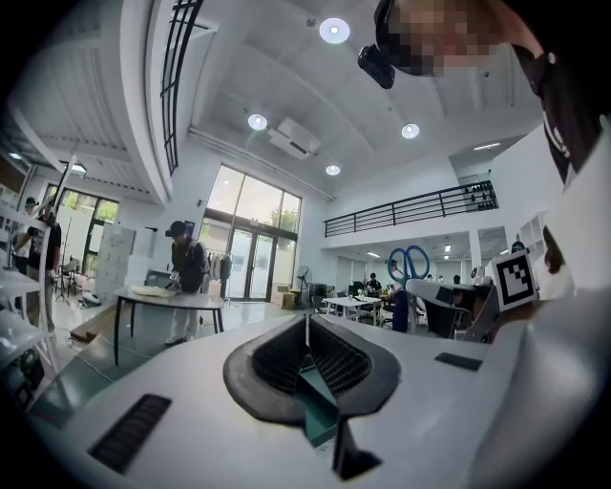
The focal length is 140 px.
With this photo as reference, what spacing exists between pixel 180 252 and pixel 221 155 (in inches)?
153.45

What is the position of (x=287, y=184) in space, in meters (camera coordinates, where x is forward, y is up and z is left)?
(5.430, 2.266, 0.680)

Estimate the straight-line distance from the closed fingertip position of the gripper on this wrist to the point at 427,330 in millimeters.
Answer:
3853

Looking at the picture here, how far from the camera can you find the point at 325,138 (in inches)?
170.93

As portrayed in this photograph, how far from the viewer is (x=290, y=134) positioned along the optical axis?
368.9cm

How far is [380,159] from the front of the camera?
474.6cm

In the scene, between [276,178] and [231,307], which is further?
[276,178]

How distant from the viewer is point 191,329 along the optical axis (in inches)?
58.66

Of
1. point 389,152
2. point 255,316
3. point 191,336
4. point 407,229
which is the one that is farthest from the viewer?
point 389,152

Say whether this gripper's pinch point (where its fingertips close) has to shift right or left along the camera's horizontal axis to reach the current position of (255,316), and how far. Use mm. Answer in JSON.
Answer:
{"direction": "left", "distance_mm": 1157}

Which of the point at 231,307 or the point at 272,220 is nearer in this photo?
the point at 231,307

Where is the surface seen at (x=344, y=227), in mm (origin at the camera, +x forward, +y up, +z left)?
(5506, 564, -1528)

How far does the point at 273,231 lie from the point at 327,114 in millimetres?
4231

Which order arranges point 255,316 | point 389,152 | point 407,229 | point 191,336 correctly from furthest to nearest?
point 389,152
point 407,229
point 255,316
point 191,336

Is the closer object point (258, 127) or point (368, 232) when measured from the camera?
point (258, 127)

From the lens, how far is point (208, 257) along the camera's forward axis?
11.006 feet

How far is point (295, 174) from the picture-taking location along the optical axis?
5.378m

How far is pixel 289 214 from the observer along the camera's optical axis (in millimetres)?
5538

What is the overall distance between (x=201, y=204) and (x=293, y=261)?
141.03 inches

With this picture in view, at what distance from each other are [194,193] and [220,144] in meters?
1.638

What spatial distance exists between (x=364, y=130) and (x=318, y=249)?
4711 millimetres

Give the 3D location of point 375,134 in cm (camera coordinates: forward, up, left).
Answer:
(390.4, 365.4, -238.2)

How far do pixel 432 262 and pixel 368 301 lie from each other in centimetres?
590.3

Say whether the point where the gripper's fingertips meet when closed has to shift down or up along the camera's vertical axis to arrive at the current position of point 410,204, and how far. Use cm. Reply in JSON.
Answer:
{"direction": "up", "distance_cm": 120.3}

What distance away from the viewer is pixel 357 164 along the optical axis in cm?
538.7

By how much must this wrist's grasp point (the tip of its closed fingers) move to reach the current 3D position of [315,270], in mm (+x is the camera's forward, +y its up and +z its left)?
(5536, -1088, -406)

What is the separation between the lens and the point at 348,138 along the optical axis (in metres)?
4.241
